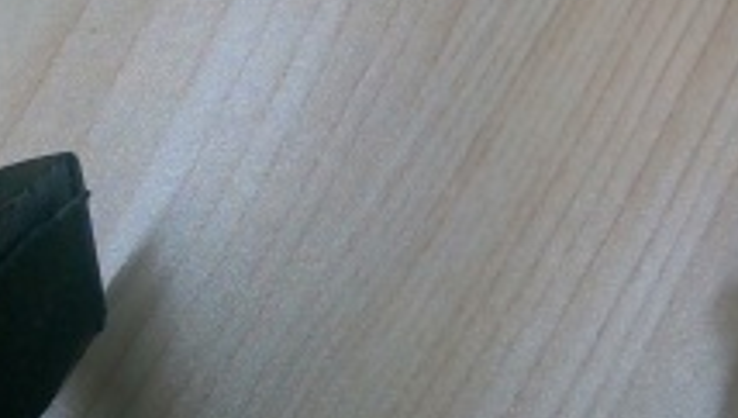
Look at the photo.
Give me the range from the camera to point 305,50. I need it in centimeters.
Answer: 11.1 cm.
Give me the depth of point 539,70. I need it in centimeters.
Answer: 10.7 cm.
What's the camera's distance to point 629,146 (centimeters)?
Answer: 10.2 cm.
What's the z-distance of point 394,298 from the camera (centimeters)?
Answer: 9.6 cm.
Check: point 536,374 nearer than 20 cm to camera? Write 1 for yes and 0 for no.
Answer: 1
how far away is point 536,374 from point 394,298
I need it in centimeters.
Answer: 2.0 cm.
